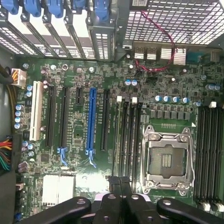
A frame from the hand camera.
How far does the camera sit from the CPU socket seen at 166,159? -> 273 millimetres or so.
How far does the camera sit from the spot at pixel 192,55? -> 269 millimetres or so.
How far does the camera sit from the motherboard seen at 75,140? -> 275 millimetres or so.
